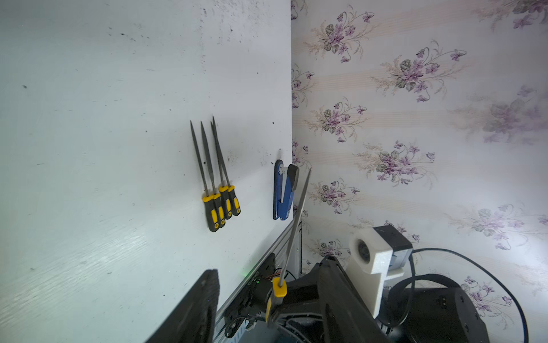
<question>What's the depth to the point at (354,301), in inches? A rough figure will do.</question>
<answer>About 3 in.</answer>
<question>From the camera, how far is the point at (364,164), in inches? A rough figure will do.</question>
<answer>About 23 in.</answer>
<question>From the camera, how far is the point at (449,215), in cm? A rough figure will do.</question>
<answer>About 52 cm.</answer>
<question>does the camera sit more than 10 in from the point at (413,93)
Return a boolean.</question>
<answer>True</answer>
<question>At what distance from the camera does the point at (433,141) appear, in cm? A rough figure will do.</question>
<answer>About 49 cm.</answer>
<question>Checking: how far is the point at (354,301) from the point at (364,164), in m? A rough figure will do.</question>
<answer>About 0.58 m.</answer>
